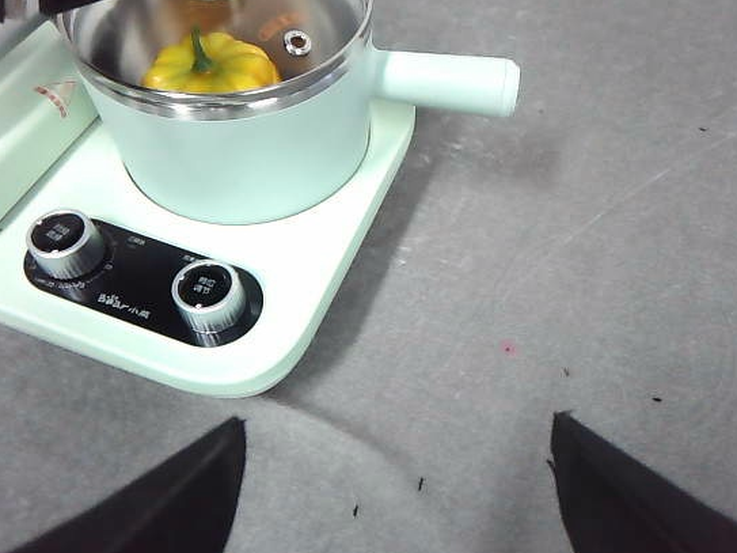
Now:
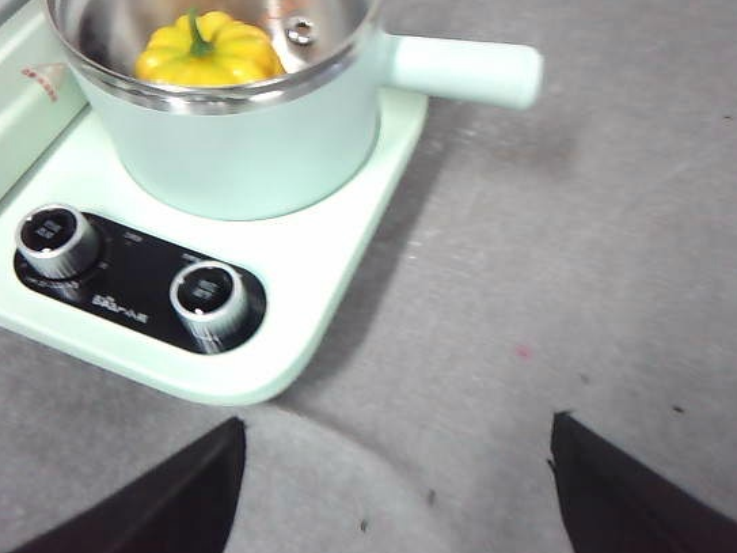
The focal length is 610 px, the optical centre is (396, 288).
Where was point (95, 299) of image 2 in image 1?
[101, 298]
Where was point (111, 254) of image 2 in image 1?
[116, 257]
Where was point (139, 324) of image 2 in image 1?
[141, 319]
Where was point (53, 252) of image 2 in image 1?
[61, 252]
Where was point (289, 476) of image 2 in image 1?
[285, 466]
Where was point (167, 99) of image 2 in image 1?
[172, 106]
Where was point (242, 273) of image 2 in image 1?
[239, 272]
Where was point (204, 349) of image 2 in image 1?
[202, 343]
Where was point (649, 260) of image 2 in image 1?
[628, 261]
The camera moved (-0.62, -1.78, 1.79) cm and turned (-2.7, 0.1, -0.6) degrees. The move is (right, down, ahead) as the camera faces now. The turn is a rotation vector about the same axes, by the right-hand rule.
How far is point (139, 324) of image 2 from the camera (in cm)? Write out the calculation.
Match in image 1: (141, 319)
Lens distortion: small
Without the rotation = (141, 319) rotated by (2.7, -0.1, 0.6) degrees = (140, 288)
Shift in y = 288 − 324 = -36 px
Pixels from centre = 288 − 288 = 0 px
Depth = (focal length × move down − pixels from centre × move ahead) / shift = (610 × (-1.78) − 0 × 1.79) / (-36) = (-1085.8 − 0) / (-36) = -1085.8 / (-36) = 30.2 cm
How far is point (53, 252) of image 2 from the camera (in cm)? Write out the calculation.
Match in image 1: (61, 252)
Lens distortion: small
Without the rotation = (61, 252) rotated by (2.7, -0.1, 0.6) degrees = (59, 219)
Shift in y = 219 − 252 = -33 px
Pixels from centre = 219 − 288 = -69 px
Depth = (focal length × move down − pixels from centre × move ahead) / shift = (610 × (-1.78) − (-69) × 1.79) / (-33) = (-1085.8 − (-123.51)) / (-33) = -962.29 / (-33) = 29.2 cm
